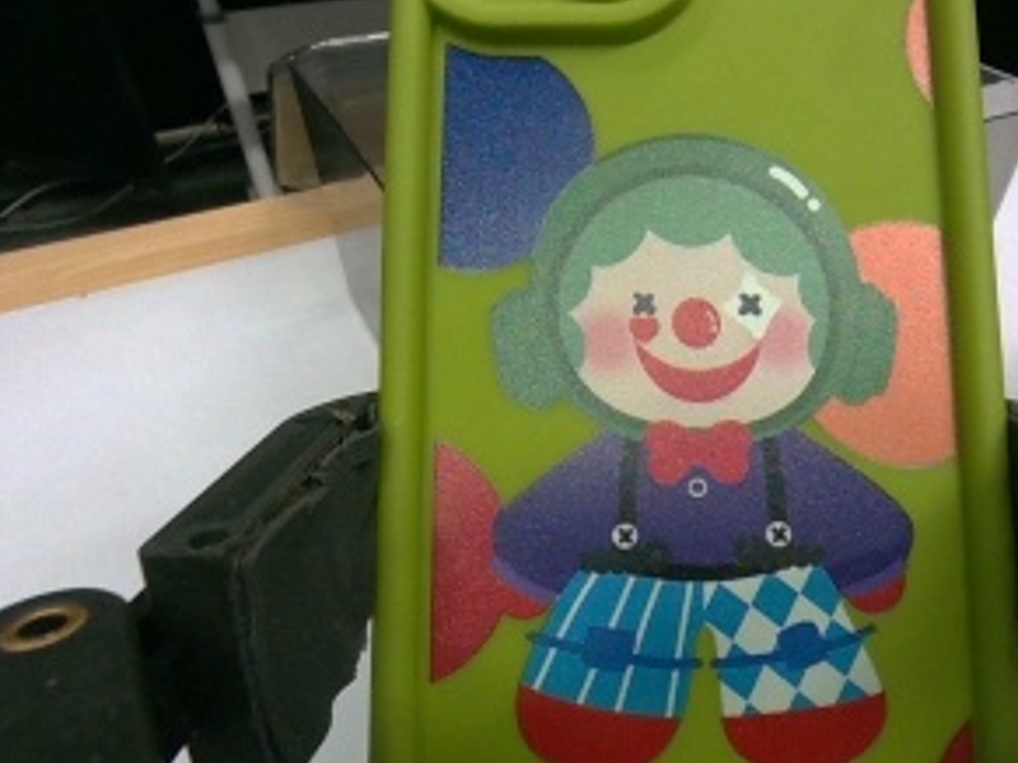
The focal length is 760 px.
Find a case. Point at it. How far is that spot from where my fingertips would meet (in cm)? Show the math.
Where the fingertips would meet: pixel (680, 467), depth ≈ 11.4 cm
Case: pixel (697, 432), depth ≈ 8.5 cm
Ahead = object depth - fingertip depth = 8.5 - 11.4 = -2.9 cm
Right of the fingertips ≈ 0.0 cm
Down from the fingertips ≈ -0.6 cm
Distance = √(ahead² + right² + down²) = √((-2.9)² + 0.0² + (-0.6)²) = 3.0 cm
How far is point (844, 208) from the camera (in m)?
0.09
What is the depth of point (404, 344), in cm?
8.5
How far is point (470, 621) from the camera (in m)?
0.08
